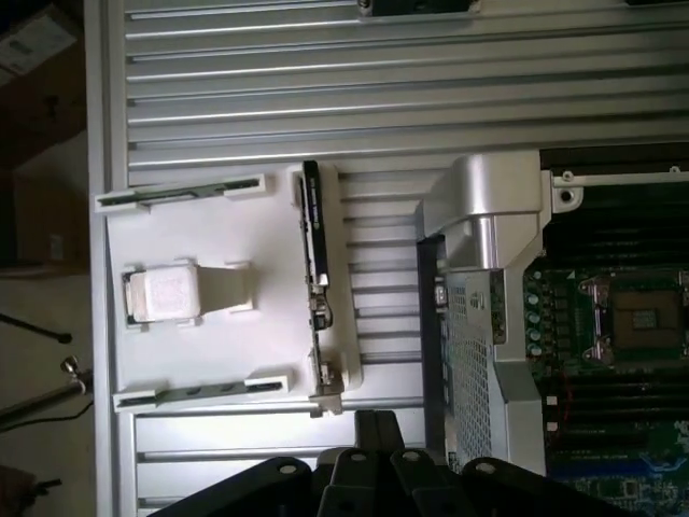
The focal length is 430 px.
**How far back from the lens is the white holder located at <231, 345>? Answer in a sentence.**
It's about 36.5 cm away.

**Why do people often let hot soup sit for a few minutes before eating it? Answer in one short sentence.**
They let it cool so it doesn't burn their mouth.

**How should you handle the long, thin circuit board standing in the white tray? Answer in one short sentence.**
Grip it gently by its edges and avoid touching the contacts or small components.

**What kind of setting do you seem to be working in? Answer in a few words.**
A computer hardware assembly workstation

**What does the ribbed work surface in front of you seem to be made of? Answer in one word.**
Metal

